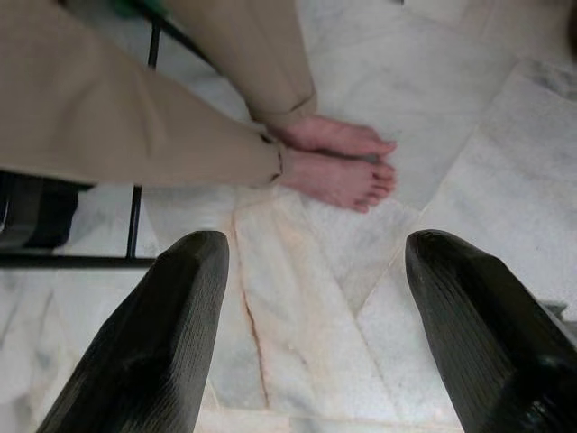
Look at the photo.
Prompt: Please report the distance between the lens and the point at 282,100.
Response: I'd say 21.2 inches.

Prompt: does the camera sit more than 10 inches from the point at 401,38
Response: yes

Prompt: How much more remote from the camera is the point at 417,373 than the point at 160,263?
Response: The point at 417,373 is farther by 21.0 inches.

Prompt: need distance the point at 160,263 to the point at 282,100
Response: About 19.4 inches.

